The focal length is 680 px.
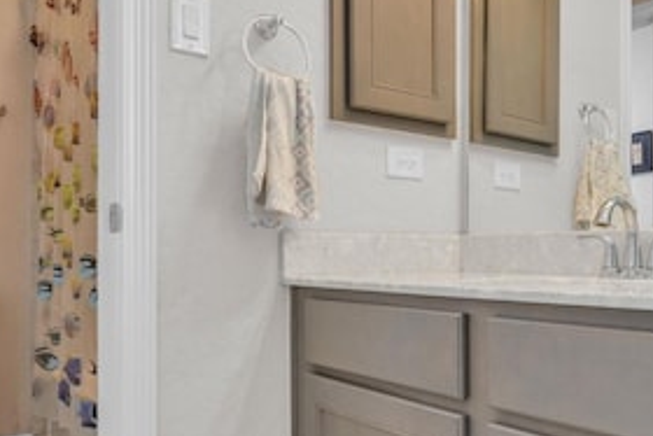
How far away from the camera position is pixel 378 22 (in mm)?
1786

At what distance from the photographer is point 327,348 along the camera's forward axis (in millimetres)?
1490

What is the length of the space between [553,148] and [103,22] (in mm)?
1070

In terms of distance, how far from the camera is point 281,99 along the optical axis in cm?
152

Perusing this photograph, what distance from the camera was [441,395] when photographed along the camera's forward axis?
46.4 inches

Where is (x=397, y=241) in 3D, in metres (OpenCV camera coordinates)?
(0.19, 0.06, 1.78)

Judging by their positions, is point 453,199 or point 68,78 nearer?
point 453,199

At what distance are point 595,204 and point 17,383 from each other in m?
2.35

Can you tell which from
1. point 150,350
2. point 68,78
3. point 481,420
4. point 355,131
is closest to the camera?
point 481,420

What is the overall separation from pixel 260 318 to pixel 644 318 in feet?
3.04

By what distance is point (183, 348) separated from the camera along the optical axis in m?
1.46

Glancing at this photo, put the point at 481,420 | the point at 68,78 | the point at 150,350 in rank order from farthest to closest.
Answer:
the point at 68,78 → the point at 150,350 → the point at 481,420

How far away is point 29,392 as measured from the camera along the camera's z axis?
9.34 feet

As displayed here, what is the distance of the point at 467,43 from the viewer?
6.37 feet

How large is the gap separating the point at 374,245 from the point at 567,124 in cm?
58

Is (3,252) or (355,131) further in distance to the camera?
(3,252)

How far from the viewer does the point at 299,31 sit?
66.0 inches

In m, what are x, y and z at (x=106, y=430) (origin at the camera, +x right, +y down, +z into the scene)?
(-0.43, 0.43, 1.42)

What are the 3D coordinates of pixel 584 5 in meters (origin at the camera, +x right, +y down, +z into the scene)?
(0.65, -0.53, 1.67)

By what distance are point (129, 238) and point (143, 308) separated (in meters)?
0.14

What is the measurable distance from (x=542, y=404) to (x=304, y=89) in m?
0.89

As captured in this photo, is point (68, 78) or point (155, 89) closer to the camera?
point (155, 89)

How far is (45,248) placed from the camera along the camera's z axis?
2.75 meters
